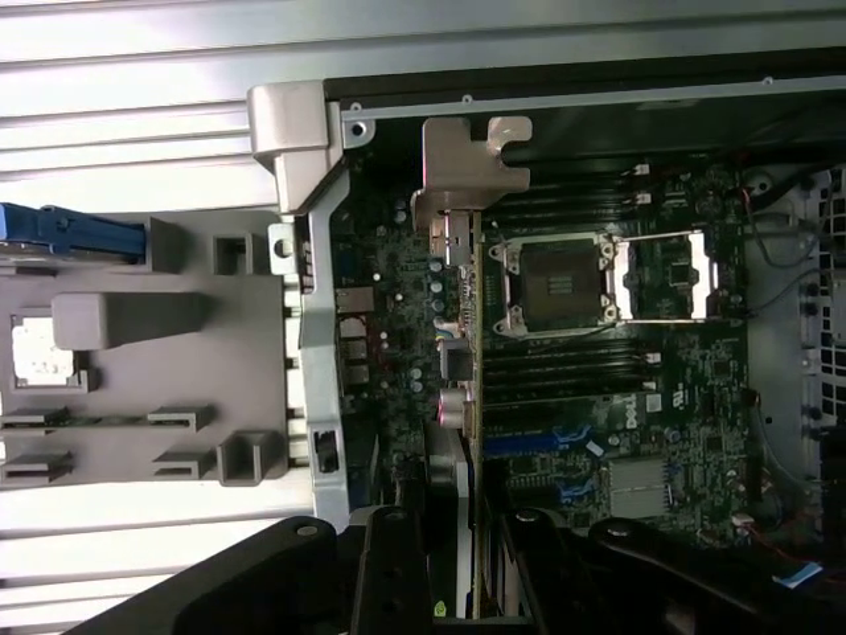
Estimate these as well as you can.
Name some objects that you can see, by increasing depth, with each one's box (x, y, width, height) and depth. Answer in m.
- blue connector: [0, 204, 147, 55]; 0.271 m
- black memory slot: [492, 184, 140, 26]; 0.381 m
- black memory slot: [486, 189, 146, 28]; 0.382 m
- black memory slot: [486, 205, 152, 25]; 0.383 m
- black memory slot: [482, 359, 163, 27]; 0.388 m
- black memory slot: [485, 349, 157, 21]; 0.388 m
- black memory slot: [484, 336, 157, 29]; 0.388 m
- black memory slot: [482, 376, 162, 33]; 0.389 m
- blue connector: [555, 480, 39, 24]; 0.390 m
- blue connector: [482, 425, 109, 33]; 0.391 m
- open computer chassis: [249, 56, 597, 560]; 0.391 m
- green computer motherboard: [332, 160, 427, 385]; 0.395 m

